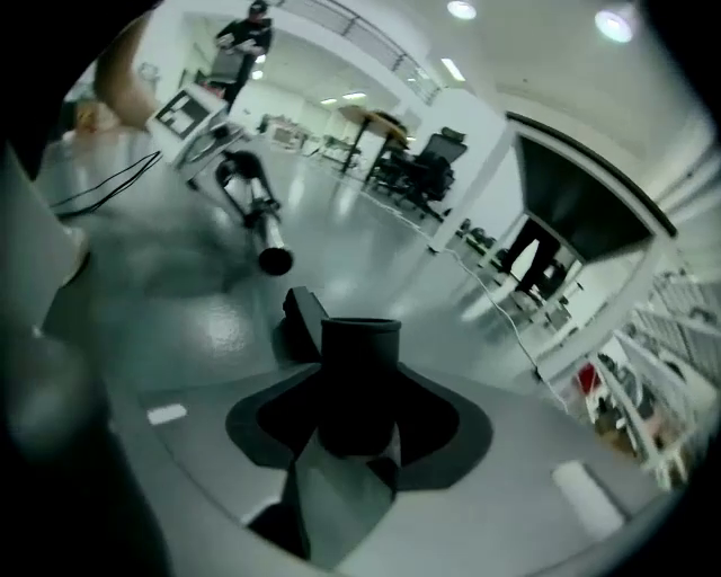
- What's farther from the viewpoint: the point at (335, 187) or the point at (448, 356)?
- The point at (335, 187)
- Say which is more distant from the camera: the point at (322, 296) or the point at (312, 175).
- The point at (312, 175)
- Estimate the distance between the camera and the point at (397, 237). No need to be exact.
- Approx. 68 cm
